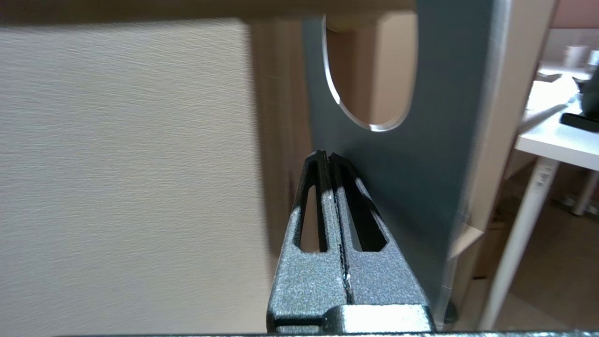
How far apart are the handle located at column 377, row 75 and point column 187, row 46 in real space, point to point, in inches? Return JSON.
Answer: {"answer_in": 3.8}
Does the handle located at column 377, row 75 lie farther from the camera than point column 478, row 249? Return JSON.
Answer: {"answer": false}
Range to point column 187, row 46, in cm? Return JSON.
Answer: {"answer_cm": 13.0}
